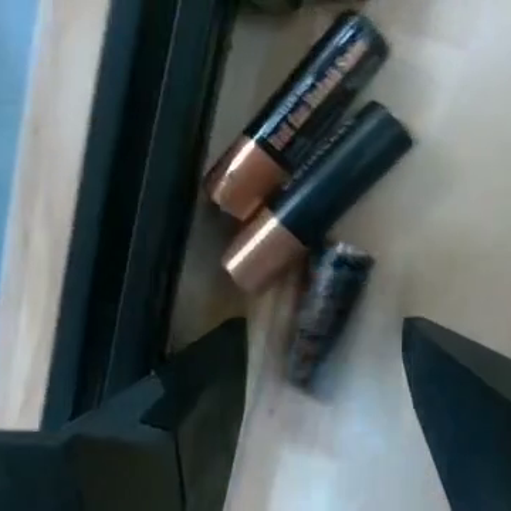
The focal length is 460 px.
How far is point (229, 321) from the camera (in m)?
0.10
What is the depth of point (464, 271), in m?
0.11
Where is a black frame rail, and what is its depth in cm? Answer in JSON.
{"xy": [148, 185], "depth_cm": 9.6}
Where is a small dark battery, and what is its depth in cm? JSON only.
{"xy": [321, 307], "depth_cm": 10.4}
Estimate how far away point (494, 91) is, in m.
0.10
